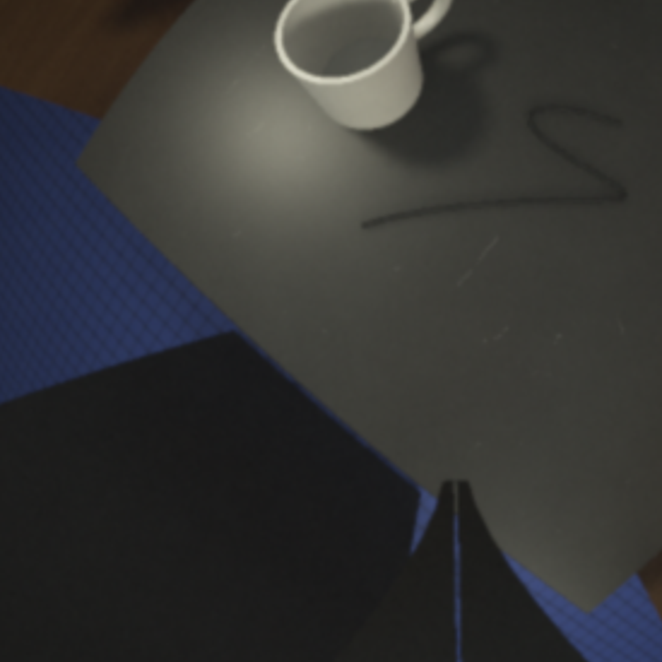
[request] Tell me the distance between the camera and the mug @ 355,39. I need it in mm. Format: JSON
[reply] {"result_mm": 308}
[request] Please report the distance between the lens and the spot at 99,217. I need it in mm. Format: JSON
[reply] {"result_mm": 1278}
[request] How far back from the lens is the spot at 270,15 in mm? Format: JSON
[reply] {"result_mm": 327}
